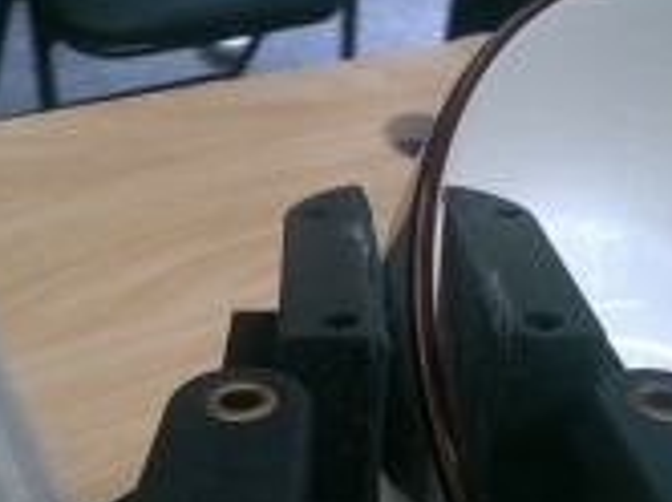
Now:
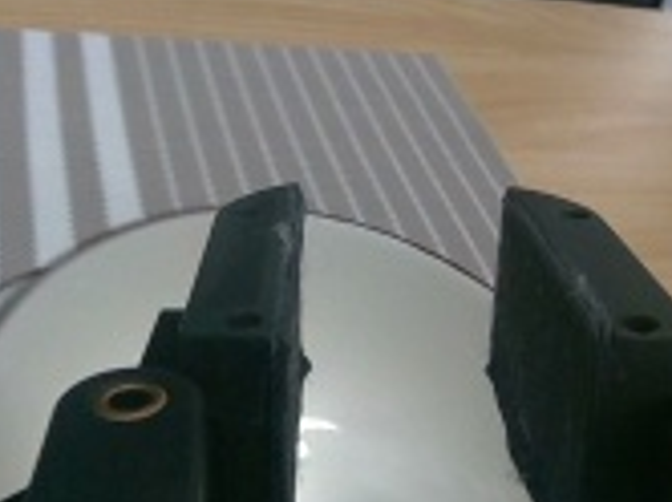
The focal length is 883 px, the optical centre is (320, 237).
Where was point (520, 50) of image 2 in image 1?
[63, 190]
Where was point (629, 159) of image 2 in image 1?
[180, 314]
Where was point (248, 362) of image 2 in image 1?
on the gripper
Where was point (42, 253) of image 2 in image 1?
out of view
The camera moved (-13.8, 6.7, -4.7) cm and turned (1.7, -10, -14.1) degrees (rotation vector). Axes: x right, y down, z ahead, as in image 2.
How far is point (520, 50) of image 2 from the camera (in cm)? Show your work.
Match in image 1: (63, 190)
Lens distortion: small
Corrected for the turn = (63, 190) rotated by (-1.7, 10, 14.1) degrees = (238, 177)
Shift in x = 238 − 520 = -282 px
Pixels from centre = 238 − 320 = -82 px
Depth = (focal length × move right − pixels from centre × move ahead) ÷ shift = (883 × (-13.8) − (-82) × (-4.7)) ÷ (-282) = (-12185.4 − 385.4) ÷ (-282) = -12570.8 ÷ (-282) = 44.6 cm
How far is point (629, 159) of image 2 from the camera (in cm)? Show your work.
Match in image 1: (180, 314)
Lens distortion: small
Corrected for the turn = (180, 314) rotated by (-1.7, 10, 14.1) degrees = (316, 322)
Shift in x = 316 − 629 = -313 px
Pixels from centre = 316 − 320 = -4 px
Depth = (focal length × move right − pixels from centre × move ahead) ÷ shift = (883 × (-13.8) − (-4) × (-4.7)) ÷ (-313) = (-12185.4 − 18.8) ÷ (-313) = -12204.2 ÷ (-313) = 39.0 cm
